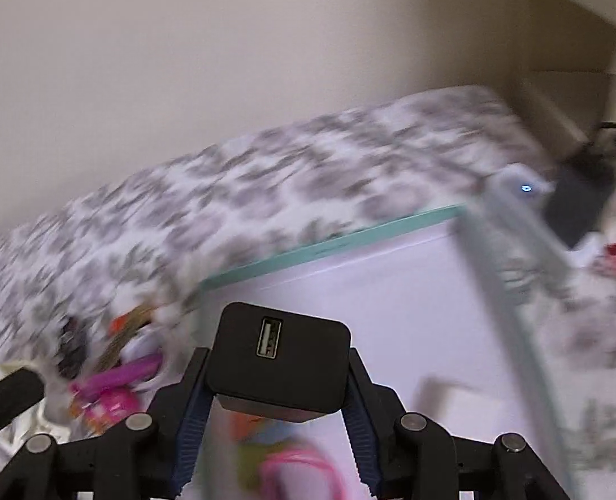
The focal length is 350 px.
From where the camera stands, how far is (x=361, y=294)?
27.0 centimetres

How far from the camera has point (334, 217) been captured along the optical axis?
0.326 m

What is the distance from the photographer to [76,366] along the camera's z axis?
0.927 ft

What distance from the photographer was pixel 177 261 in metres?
0.344

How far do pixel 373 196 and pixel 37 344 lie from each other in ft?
1.421

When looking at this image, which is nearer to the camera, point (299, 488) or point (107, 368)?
point (299, 488)

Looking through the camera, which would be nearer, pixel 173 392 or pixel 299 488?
pixel 173 392

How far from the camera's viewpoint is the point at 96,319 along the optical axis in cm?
32.6

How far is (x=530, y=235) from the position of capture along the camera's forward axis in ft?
0.808

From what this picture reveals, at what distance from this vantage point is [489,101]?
1.255ft

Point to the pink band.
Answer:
(305, 494)

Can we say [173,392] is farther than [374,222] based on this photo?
No

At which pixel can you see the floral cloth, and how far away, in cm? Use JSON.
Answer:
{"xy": [265, 183], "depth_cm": 37.9}

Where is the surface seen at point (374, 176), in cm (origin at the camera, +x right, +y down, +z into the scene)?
(6.9, -7.5, 34.7)

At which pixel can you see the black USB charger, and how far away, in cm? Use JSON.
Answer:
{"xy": [280, 359], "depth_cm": 9.7}

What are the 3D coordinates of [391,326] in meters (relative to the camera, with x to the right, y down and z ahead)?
(0.062, 0.056, 0.248)

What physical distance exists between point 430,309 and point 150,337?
0.228m

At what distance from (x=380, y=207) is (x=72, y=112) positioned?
0.460 m

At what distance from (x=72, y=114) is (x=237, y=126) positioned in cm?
26.2

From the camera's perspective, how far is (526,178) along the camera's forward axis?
26.4cm
